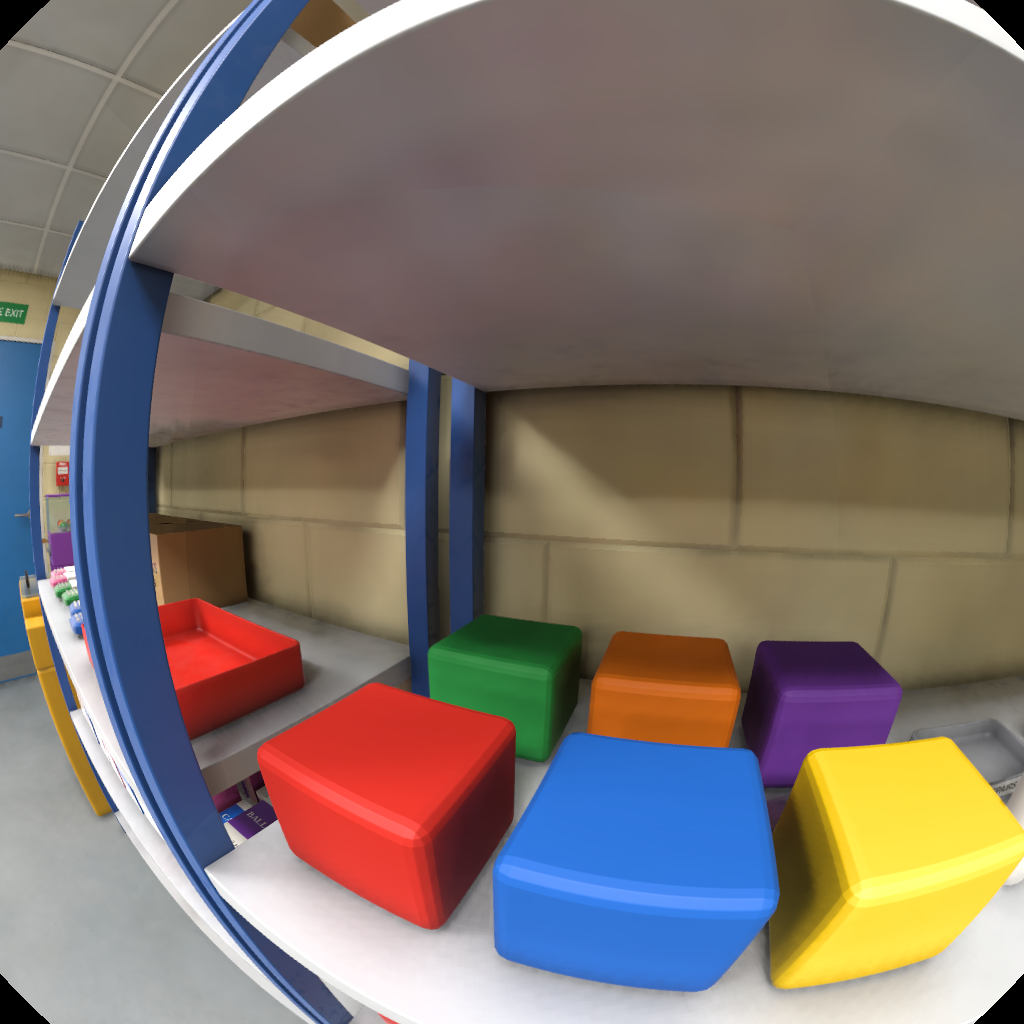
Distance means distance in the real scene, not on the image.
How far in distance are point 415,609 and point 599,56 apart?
1.883ft

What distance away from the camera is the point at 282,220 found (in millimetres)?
132

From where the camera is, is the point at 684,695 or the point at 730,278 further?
the point at 684,695

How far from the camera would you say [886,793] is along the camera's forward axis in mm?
112

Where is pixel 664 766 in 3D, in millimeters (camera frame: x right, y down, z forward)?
(81, 134, 181)

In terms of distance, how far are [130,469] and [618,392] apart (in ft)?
1.551

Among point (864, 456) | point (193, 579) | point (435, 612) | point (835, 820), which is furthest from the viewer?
point (193, 579)

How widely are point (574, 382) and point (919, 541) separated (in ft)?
1.588

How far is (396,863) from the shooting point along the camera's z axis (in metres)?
0.139

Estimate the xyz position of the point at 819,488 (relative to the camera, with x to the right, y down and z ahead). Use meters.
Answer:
(0.355, -0.027, 0.389)

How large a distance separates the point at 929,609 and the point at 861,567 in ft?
0.448

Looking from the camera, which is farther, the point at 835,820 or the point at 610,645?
the point at 610,645

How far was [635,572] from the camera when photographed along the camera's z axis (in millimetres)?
479

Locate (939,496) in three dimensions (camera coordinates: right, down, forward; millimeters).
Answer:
(530, -19, 319)

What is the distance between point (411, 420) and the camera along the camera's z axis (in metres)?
0.534

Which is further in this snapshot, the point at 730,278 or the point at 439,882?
the point at 730,278

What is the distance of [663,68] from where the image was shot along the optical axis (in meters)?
0.061

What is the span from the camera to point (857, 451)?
0.366 meters

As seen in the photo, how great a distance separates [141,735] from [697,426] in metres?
0.559

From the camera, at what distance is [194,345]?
0.851ft

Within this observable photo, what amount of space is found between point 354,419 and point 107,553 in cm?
52.2

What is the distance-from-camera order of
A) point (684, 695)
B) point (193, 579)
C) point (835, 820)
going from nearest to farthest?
point (835, 820) < point (684, 695) < point (193, 579)

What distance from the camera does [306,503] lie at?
0.679 meters
